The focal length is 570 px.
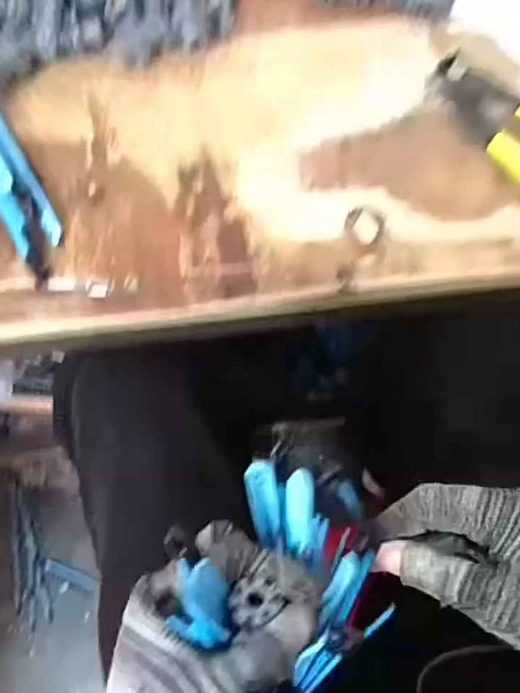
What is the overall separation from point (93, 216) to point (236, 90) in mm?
122

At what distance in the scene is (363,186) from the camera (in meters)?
0.369

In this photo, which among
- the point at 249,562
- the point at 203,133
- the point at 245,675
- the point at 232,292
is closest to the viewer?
the point at 245,675

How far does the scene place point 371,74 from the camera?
38.7 cm

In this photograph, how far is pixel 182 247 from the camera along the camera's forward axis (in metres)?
0.360

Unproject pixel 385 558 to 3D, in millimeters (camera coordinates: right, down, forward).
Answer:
(62, 104, 261)

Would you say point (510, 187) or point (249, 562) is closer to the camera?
point (249, 562)

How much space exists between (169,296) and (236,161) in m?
0.096

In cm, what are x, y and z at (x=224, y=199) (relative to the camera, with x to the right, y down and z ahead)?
(-2.0, -8.7, 36.7)

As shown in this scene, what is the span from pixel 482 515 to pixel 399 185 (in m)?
0.214

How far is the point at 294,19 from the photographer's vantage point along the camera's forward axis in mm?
404

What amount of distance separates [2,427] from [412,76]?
920mm

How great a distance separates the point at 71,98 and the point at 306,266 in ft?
0.600

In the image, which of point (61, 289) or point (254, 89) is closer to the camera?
point (61, 289)

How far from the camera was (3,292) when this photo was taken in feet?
1.164

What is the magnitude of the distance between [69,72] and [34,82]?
0.072 feet

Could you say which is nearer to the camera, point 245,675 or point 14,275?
point 245,675

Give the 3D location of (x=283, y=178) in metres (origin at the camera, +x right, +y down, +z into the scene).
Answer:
(0.017, -0.101, 0.370)

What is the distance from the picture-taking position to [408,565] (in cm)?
25.5

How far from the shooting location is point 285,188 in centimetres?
36.9

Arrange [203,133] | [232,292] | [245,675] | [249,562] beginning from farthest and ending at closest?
[203,133] > [232,292] > [249,562] > [245,675]

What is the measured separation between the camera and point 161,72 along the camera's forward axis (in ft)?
1.303

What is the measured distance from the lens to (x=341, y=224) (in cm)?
35.9
